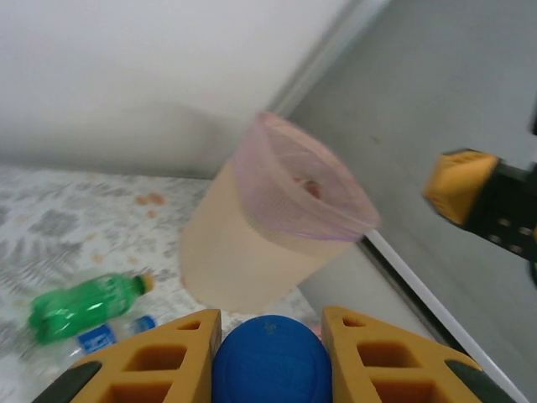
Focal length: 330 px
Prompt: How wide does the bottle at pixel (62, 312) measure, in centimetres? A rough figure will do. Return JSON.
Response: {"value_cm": 6}

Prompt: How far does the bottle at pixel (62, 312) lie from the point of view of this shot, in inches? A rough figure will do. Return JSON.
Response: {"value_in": 15}

